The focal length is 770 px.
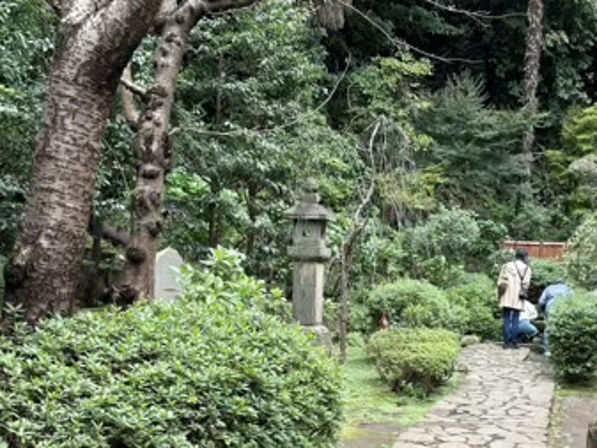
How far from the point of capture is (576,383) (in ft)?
32.4

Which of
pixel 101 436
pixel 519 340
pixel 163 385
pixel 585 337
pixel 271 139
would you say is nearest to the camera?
pixel 101 436

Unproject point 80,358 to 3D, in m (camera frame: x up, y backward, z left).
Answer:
(-0.57, -3.33, 0.91)

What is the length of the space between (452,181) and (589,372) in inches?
453

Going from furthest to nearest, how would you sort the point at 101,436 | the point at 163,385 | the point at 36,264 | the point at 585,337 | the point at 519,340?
1. the point at 519,340
2. the point at 585,337
3. the point at 36,264
4. the point at 163,385
5. the point at 101,436

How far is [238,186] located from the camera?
462 inches

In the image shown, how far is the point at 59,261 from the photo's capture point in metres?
4.75

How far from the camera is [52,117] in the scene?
4.86 metres

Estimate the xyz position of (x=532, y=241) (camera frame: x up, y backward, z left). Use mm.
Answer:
(-457, -20049, -6241)

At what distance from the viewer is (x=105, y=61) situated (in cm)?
486

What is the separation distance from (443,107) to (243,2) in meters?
15.4

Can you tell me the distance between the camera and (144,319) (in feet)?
13.6

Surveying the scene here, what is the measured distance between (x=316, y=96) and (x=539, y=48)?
974 centimetres

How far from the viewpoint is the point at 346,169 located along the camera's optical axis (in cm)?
1271

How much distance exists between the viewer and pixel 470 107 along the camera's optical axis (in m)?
21.2

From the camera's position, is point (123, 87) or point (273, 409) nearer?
point (273, 409)

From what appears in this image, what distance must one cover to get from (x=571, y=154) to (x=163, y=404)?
2137 centimetres

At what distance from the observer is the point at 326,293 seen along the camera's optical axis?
1303cm

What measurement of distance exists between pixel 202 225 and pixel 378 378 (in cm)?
344

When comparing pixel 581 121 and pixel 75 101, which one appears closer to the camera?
pixel 75 101

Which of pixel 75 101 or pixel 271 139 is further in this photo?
pixel 271 139

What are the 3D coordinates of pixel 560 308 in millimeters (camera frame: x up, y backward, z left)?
(-1106, -9757, -3450)

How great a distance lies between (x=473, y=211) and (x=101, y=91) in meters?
16.4
